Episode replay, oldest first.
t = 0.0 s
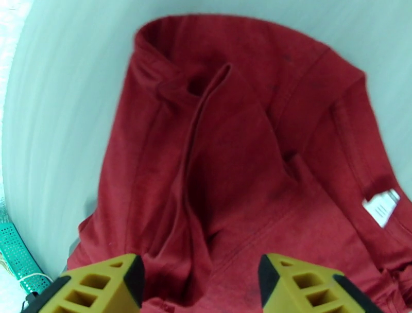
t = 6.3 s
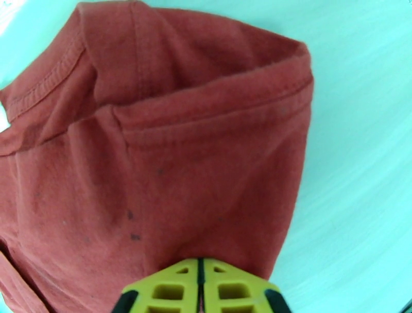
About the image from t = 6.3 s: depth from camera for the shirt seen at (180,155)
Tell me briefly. Roughly 7.6 cm from the viewpoint.
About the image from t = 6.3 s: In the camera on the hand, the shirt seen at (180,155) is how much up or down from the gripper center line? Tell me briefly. 5.1 cm up relative to the gripper axis.
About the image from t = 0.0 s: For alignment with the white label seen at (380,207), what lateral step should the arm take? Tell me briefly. About 10.2 cm to the right.
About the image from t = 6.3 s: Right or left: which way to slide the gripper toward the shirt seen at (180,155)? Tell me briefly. Easy: left.
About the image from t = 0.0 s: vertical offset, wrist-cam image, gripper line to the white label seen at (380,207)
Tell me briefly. 1.7 cm up relative to the gripper axis.
